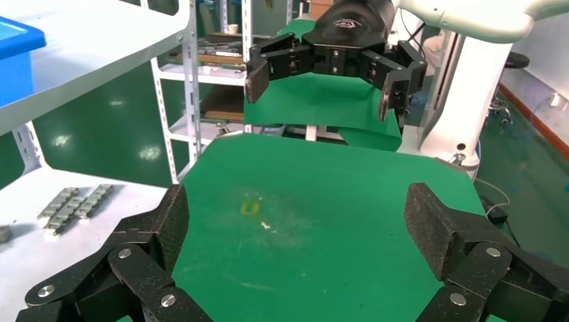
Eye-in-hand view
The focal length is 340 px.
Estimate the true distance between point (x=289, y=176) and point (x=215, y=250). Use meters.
0.246
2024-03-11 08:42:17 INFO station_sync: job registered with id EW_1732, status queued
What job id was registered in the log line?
EW_1732
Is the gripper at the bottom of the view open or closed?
The gripper is open, with its two dark fingers spread wide apart.
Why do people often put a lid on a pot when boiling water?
A lid traps heat and steam, so the water boils faster.
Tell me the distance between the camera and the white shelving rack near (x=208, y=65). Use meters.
1.447
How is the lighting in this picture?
Bright indoor lighting, with some washed-out white areas.
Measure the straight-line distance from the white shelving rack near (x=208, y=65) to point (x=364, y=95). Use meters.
0.652
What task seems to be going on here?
No clear task is under way; the robot seems to be idle over an empty green work surface.
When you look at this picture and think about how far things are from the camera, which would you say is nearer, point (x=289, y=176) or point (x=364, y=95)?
point (x=289, y=176)
